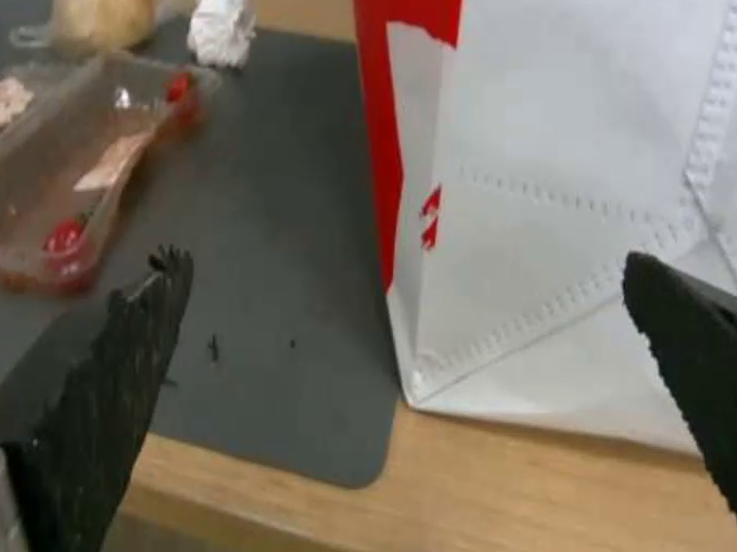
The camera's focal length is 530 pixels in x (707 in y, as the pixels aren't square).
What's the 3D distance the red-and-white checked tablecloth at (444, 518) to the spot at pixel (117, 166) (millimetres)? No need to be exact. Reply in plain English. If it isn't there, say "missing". missing
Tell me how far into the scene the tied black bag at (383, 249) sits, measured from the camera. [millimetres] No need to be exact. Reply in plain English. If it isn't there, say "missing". missing
Locate any tray with one point. If it isn't there, say "missing". (53, 184)
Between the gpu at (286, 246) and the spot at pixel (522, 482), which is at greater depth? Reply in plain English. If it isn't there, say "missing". missing
